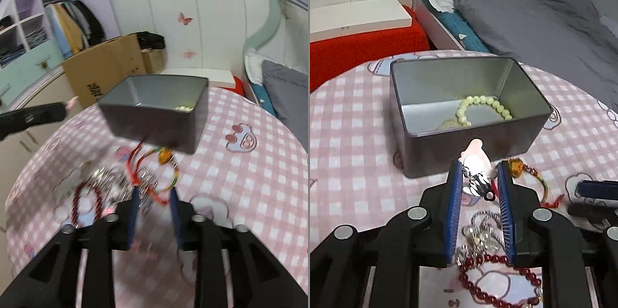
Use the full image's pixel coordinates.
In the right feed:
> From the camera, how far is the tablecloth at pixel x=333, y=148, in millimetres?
about 221 millimetres
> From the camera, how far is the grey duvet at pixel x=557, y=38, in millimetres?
about 922 millimetres
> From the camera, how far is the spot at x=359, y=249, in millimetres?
about 71 millimetres
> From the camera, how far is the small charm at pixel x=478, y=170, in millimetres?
about 130 millimetres
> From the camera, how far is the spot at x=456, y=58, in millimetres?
about 238 millimetres
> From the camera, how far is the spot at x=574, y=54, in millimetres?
about 866 millimetres
